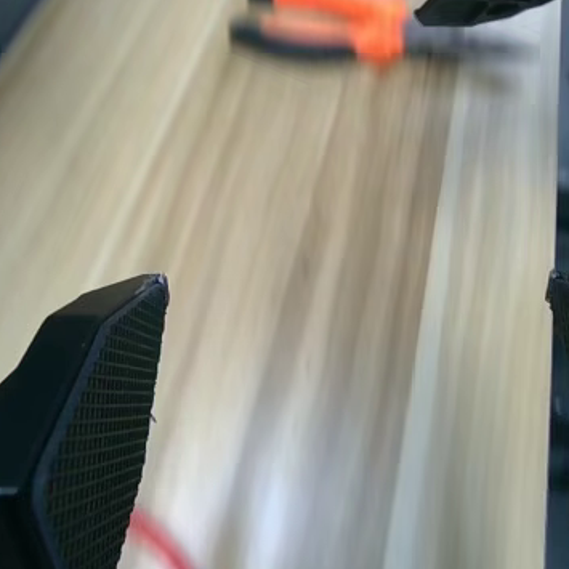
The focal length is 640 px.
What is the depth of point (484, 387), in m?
0.25
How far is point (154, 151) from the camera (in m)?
0.30
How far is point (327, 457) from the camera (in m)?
0.23
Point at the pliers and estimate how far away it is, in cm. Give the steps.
Pixel: (371, 28)
Endpoints: (271, 11), (512, 51)
Apparent size = √((512 - 271)² + (51 - 11)²) = 244 px
Physical size ≈ 13.4 cm
Distance = focal length · physical size / apparent size = 640 · 13.4 / 244 = 35.1 cm
